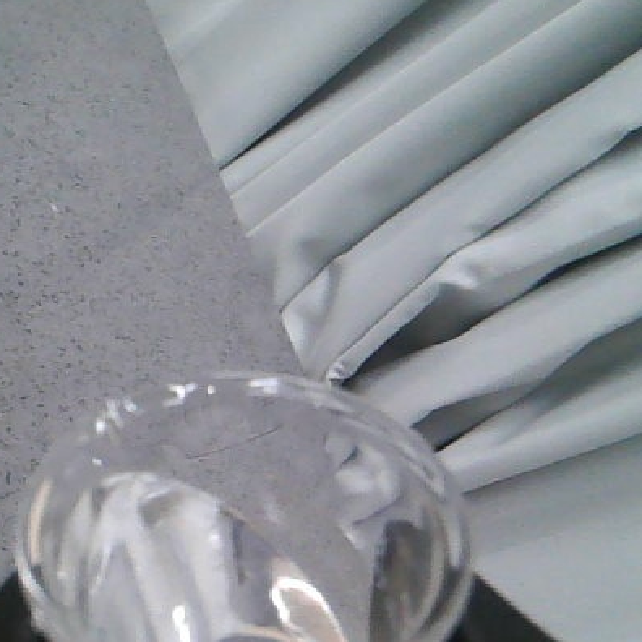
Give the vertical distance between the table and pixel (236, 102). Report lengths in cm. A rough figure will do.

3cm

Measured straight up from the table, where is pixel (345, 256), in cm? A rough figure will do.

6cm

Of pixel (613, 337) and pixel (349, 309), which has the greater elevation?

pixel (613, 337)

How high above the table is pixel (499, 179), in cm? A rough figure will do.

18cm

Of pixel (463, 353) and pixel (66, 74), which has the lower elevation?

pixel (66, 74)

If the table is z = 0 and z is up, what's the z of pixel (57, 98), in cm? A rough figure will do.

0cm

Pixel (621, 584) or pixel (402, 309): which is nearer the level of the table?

pixel (402, 309)

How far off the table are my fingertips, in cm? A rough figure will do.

19cm

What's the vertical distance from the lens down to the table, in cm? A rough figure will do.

27cm

